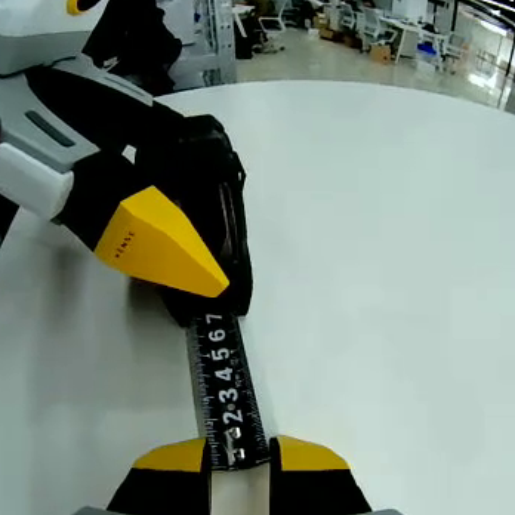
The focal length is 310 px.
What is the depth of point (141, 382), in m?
0.146
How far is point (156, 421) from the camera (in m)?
0.134
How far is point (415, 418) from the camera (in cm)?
12.3
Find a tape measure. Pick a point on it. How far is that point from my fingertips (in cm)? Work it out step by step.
Where the fingertips would meet: pixel (252, 426), depth ≈ 12.5 cm
Tape measure: pixel (230, 416), depth ≈ 11.2 cm
Forward = object depth − fingertip depth = 11.2 − 12.5 = -1.3 cm
Right of the fingertips ≈ -0.9 cm
Down from the fingertips ≈ -1.1 cm
Total distance = √(forward² + right² + down²) = √((-1.3)² + (-0.9)² + (-1.1)²) = 1.9 cm
